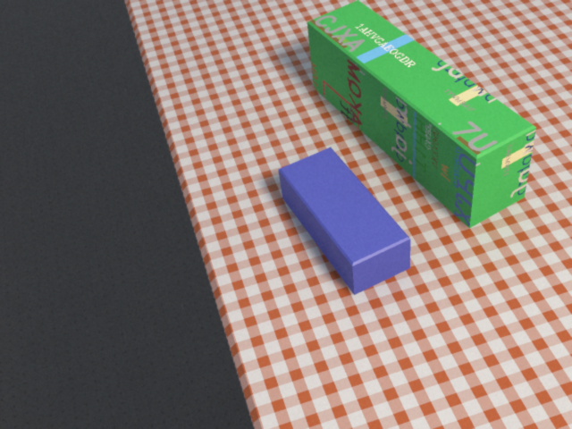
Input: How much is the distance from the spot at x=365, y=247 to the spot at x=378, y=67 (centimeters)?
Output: 7.3 centimeters
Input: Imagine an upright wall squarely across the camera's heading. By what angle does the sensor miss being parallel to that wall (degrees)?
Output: 46 deg
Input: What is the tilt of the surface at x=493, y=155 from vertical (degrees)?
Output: 1 deg
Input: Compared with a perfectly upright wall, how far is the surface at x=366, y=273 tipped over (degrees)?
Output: 0 deg
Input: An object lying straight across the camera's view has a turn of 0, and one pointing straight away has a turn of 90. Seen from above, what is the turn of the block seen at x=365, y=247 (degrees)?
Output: 63 deg
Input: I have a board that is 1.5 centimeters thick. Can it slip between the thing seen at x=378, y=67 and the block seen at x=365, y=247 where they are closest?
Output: yes
